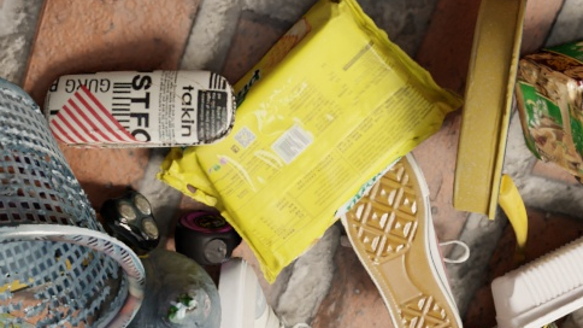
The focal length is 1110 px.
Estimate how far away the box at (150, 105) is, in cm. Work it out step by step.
Opposite edges: (45, 108), (234, 108)
True size ≈ 16.0 cm
Size in the image = 234 - 45 = 189 px
Distance from the camera = focal length · true size / size in the image = 1110 · 16.0 / 189 = 94.0 cm
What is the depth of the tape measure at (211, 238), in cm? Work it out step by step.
Opposite edges: (174, 237), (241, 238)
True size ≈ 6.3 cm
Size in the image = √((241 - 174)² + (238 - 237)²) = 67 px
Distance from the camera = focal length · true size / size in the image = 1110 · 6.3 / 67 = 104.4 cm
